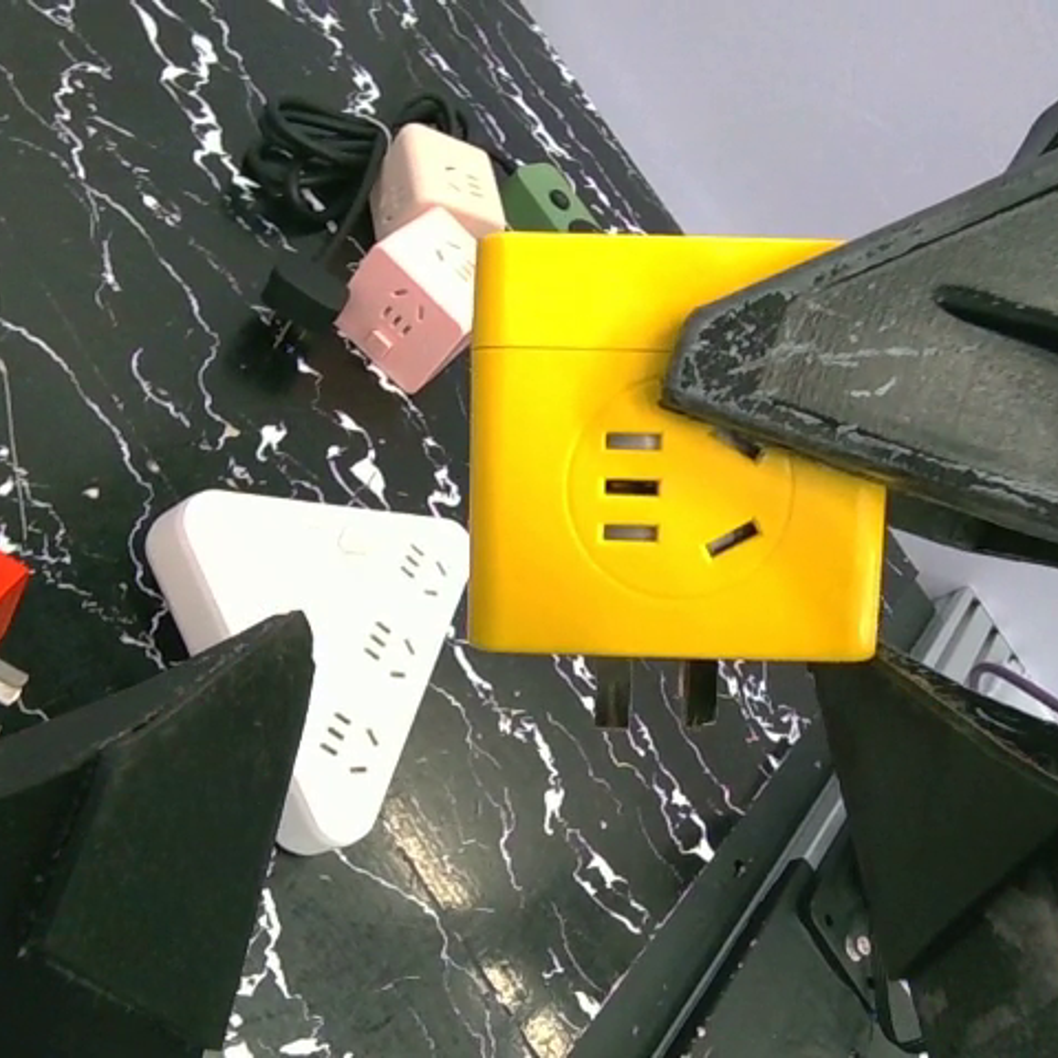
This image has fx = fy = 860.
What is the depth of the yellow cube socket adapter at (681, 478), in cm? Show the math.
Real size ≈ 5.3 cm
Endpoints: (473, 475), (867, 481)
Size in the image = √((867 - 473)² + (481 - 475)²) = 394 px
Depth = focal length · real size / size in the image = 860 · 5.3 / 394 = 11.6 cm
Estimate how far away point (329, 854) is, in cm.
32.2
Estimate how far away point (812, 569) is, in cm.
11.6
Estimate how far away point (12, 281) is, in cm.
34.5
